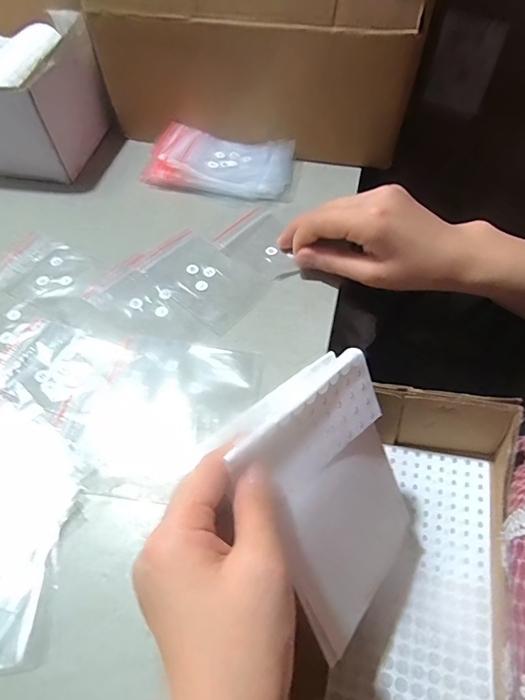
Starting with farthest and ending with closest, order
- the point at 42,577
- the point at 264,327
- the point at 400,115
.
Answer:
1. the point at 400,115
2. the point at 264,327
3. the point at 42,577

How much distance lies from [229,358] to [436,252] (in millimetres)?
173

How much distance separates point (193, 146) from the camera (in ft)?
1.46

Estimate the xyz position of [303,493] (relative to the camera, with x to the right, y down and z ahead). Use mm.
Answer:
(26, 91, 278)

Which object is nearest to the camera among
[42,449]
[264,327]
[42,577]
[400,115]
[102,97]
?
[42,577]

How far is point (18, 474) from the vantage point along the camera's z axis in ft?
0.95

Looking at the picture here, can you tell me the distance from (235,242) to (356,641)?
0.36m

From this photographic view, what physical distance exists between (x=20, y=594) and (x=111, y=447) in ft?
0.31

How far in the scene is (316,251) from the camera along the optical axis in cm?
35.5

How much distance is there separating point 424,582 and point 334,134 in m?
0.43

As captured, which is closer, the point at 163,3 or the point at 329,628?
the point at 329,628

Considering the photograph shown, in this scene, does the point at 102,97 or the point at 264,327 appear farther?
the point at 102,97

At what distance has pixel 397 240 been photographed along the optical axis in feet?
1.03

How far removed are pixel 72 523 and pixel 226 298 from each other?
203mm

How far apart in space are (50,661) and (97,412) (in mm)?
146

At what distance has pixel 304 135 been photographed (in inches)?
17.69

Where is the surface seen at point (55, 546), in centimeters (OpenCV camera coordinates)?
(-12.7, 12.1, 26.8)

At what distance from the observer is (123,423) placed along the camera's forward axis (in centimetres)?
31.0

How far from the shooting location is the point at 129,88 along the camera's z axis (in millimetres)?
445

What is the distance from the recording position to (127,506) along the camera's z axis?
0.28 m

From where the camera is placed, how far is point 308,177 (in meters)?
0.46

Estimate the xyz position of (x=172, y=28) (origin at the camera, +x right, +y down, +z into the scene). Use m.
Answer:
(-0.082, -0.291, 0.394)

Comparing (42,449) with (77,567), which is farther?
(42,449)
